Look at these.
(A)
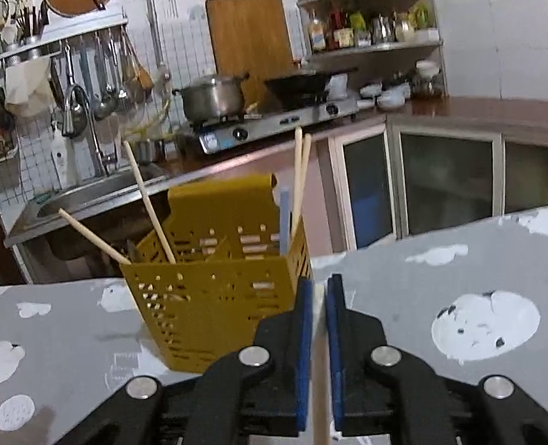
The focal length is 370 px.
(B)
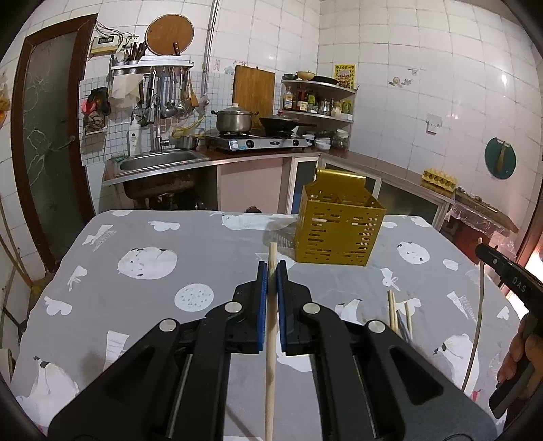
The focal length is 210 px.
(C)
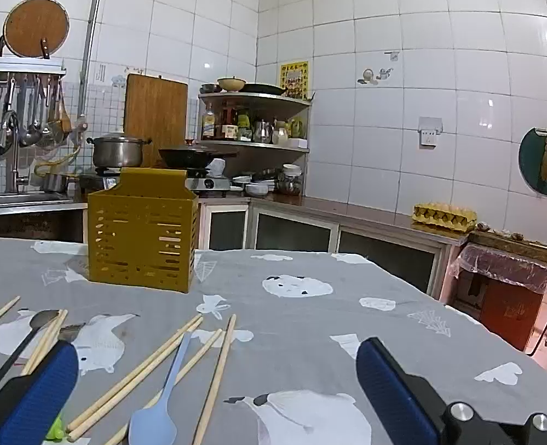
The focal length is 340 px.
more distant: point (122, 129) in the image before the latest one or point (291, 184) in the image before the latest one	point (291, 184) in the image before the latest one
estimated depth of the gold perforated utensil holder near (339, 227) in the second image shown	35.9 centimeters
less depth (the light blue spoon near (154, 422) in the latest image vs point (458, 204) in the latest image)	the light blue spoon near (154, 422) in the latest image
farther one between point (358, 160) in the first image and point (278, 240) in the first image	point (358, 160) in the first image
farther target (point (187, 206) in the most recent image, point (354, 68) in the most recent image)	point (354, 68) in the most recent image
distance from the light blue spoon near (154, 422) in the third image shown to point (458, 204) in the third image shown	183.6 centimeters
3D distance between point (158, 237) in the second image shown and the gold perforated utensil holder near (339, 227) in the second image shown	36.5 centimeters
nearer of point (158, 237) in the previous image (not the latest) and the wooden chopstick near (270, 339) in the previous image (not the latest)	the wooden chopstick near (270, 339) in the previous image (not the latest)
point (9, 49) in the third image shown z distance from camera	113.9 centimeters
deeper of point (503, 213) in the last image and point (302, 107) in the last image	point (302, 107) in the last image
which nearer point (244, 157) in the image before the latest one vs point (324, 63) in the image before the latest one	point (244, 157) in the image before the latest one
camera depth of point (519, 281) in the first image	33.4 centimeters
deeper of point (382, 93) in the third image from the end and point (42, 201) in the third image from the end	point (382, 93) in the third image from the end
